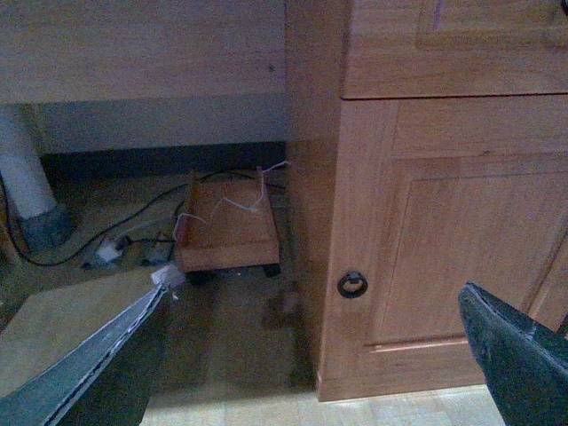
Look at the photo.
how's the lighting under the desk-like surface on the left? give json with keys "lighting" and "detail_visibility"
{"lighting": "dim and shadowy", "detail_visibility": "reduced"}
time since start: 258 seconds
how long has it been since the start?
258 seconds
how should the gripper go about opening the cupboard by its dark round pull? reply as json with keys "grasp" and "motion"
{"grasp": "hook or pinch the ring gently", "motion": "pull slowly outward and follow the door's swing if it's hinged"}
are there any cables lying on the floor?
yes, there are
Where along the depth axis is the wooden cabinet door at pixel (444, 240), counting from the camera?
Around 43.6 centimeters
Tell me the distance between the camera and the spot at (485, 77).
Around 33.1 centimeters
